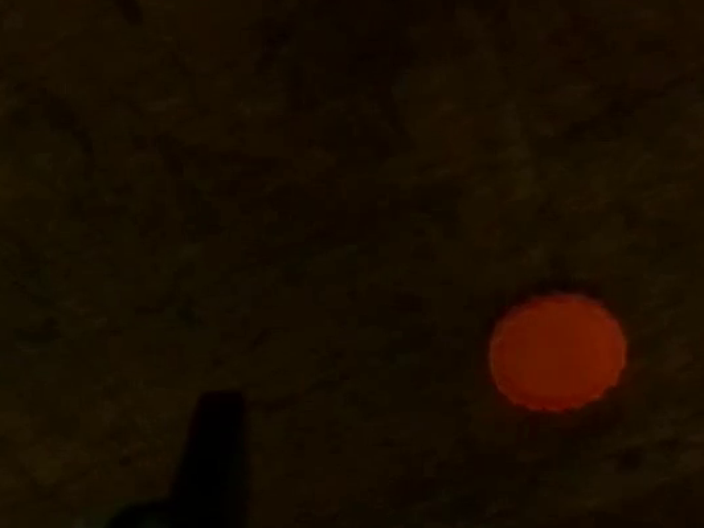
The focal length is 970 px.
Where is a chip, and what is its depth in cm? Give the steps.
Pixel: (557, 351)
Endpoints: (487, 352), (627, 352)
Apparent size = 627 - 487 = 140 px
Actual size ≈ 3.2 cm
Depth = focal length × actual size / apparent size = 970 × 3.2 / 140 = 22.2 cm
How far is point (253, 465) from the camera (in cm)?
25.4
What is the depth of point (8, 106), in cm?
20.3
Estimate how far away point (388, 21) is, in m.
0.189
